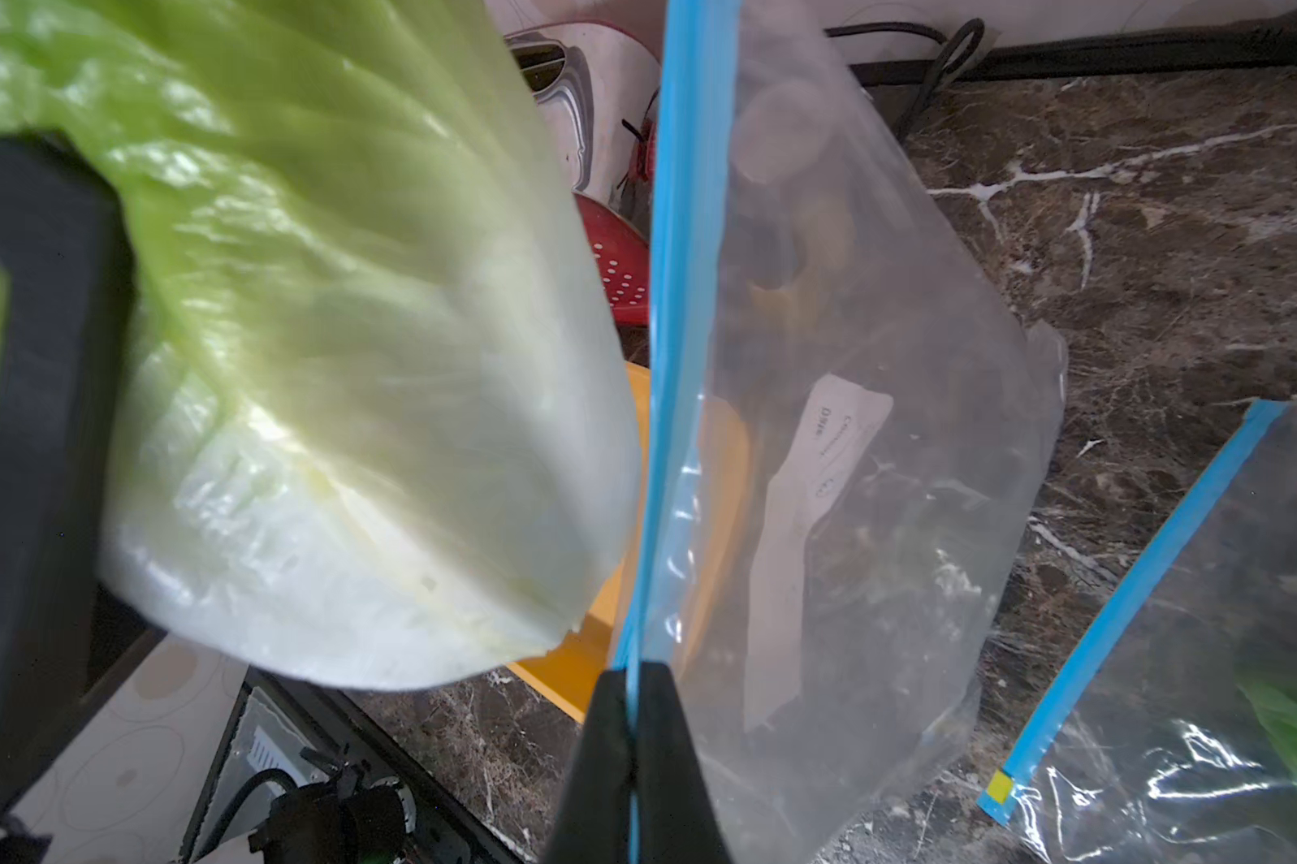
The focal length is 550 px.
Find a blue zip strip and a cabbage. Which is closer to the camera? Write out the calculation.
Blue zip strip: at (1174, 536), depth ≈ 30.0 cm
Cabbage: at (378, 455), depth ≈ 8.3 cm
Depths: 8.3 < 30.0
Closer to the camera: cabbage
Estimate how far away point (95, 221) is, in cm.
6.7
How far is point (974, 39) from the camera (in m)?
0.458
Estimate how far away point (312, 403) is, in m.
0.077
